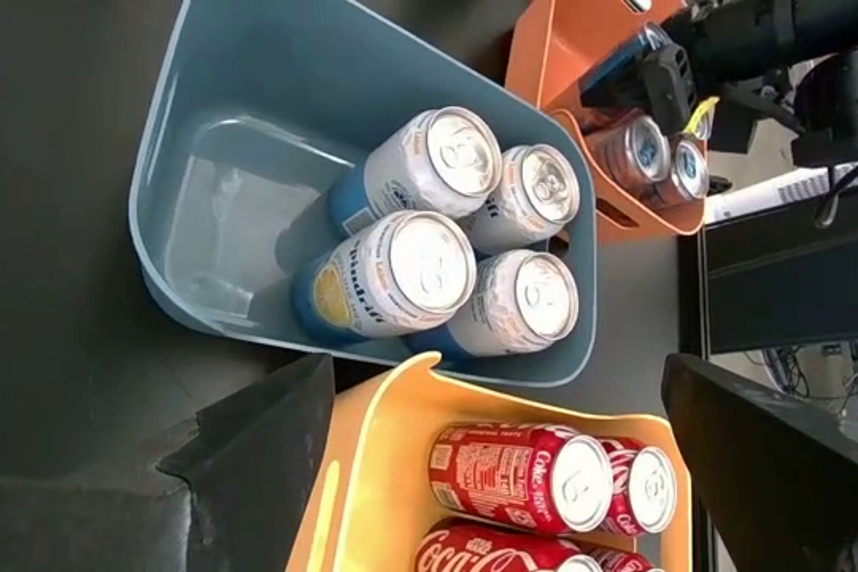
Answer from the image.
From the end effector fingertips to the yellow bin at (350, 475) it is 5.7 inches.
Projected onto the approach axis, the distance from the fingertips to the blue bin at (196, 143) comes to 9.2 inches.
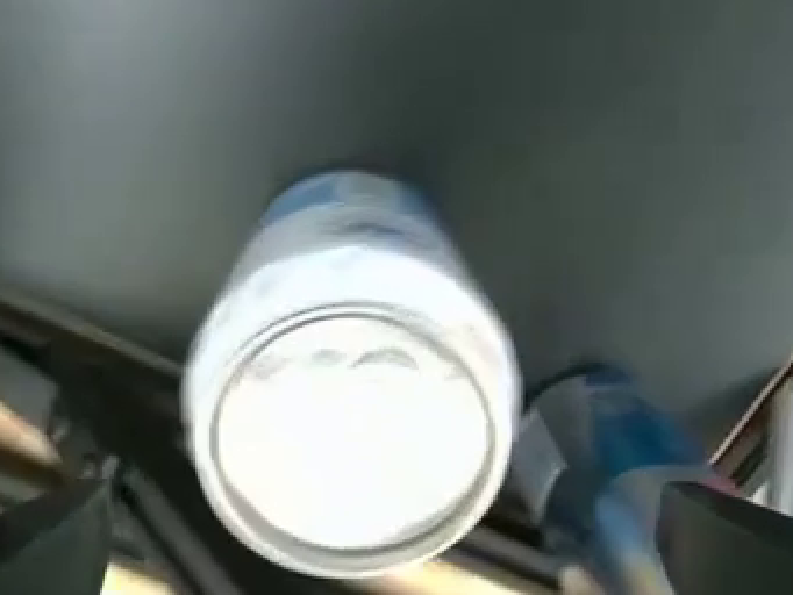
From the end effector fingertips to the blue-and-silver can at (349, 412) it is 1.8 inches.
